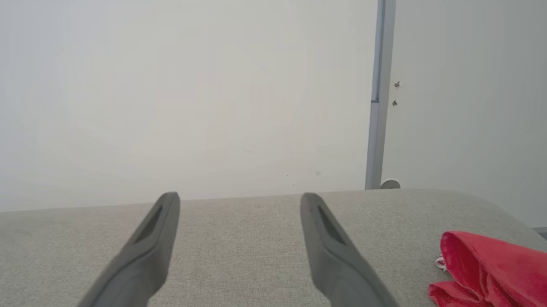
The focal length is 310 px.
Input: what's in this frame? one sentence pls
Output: Two dark gripper fingers reach over a speckled grey-beige surface, with a crumpled red cloth at the lower right and a white wall with a grey vertical strip behind.
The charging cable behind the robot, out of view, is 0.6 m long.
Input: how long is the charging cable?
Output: 0.6 m
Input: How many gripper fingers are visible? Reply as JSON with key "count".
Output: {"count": 2}
Input: What's the distance to the garment at (542, 297) from the camera position in meters? Number only.
Output: 0.234
Input: Tell me the distance from the viewpoint to the spot at (154, 86). Give it in meters. Number only.
Output: 0.567
